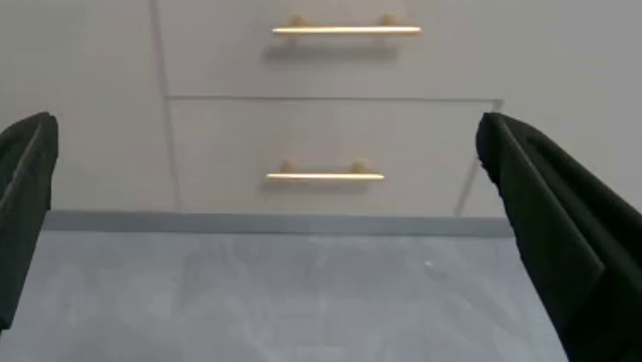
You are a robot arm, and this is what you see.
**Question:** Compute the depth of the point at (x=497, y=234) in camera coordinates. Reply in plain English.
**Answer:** 35.8 inches or so.

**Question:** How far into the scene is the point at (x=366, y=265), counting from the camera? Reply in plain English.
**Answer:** It's roughly 33.1 inches from the lens.

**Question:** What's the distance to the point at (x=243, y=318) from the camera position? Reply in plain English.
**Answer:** 30.2 inches.

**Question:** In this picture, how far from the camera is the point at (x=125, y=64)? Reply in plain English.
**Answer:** The point at (x=125, y=64) sits about 22.4 inches away.

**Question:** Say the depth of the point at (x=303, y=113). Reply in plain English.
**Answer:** The depth is 25.2 inches.

